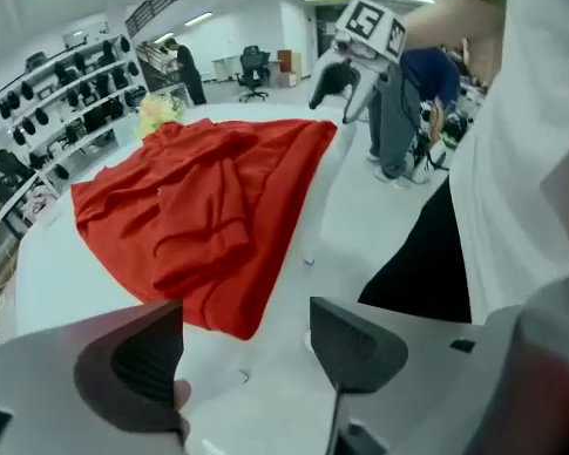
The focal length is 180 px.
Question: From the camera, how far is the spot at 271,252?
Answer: 7.4in

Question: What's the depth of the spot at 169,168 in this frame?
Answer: 9.5in

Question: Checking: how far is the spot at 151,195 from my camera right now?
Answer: 8.6in

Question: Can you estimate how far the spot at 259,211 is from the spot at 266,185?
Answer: 1.7in

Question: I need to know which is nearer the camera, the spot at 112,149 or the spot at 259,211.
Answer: The spot at 259,211

